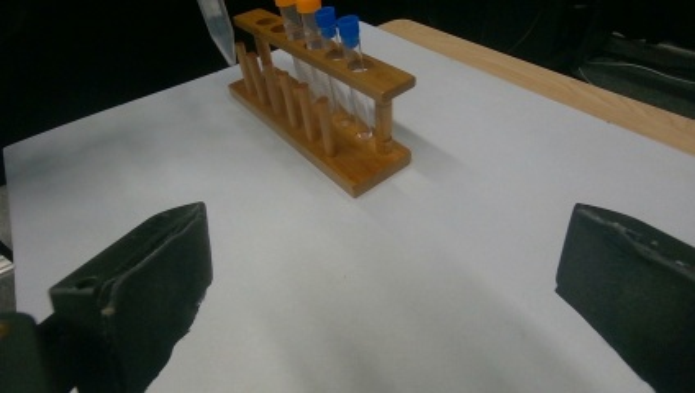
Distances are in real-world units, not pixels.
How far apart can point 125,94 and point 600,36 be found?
6.014 feet

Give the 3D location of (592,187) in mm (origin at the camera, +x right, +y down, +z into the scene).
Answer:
(201, -7, 289)

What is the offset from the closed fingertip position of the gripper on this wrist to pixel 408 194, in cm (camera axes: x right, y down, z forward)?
(4.3, -0.8, 18.7)

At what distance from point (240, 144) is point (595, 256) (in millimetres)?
339

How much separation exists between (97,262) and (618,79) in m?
1.966

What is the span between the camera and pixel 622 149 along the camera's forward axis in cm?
31.9

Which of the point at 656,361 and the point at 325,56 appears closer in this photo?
the point at 656,361

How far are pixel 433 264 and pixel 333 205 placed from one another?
0.310ft

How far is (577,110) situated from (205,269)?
40.6 centimetres

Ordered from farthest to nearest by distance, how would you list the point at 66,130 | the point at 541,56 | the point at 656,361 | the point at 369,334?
the point at 541,56
the point at 66,130
the point at 369,334
the point at 656,361

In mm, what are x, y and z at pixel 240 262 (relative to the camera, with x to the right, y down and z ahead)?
(-79, 49, 263)

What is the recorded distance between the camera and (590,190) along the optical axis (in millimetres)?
288

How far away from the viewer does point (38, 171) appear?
14.18 inches

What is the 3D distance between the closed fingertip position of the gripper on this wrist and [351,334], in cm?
13.3

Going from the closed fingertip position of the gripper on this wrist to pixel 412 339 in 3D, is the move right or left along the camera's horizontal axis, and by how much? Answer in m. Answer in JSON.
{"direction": "right", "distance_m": 0.031}

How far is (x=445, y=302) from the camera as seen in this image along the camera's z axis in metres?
0.230

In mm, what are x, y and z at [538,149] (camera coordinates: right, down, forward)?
(177, -43, 327)

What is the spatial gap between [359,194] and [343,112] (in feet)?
0.305

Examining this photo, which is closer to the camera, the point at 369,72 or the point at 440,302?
the point at 440,302

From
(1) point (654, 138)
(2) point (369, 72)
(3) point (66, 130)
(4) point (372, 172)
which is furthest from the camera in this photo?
(3) point (66, 130)

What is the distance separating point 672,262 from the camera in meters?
0.061

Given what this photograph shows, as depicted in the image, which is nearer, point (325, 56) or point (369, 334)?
point (369, 334)

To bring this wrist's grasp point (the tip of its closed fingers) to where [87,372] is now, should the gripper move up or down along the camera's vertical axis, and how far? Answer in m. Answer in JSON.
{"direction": "down", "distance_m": 0.022}

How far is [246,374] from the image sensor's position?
8.16 inches

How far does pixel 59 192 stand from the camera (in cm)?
33.4

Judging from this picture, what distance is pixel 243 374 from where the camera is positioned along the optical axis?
207 millimetres

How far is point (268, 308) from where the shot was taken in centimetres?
23.6
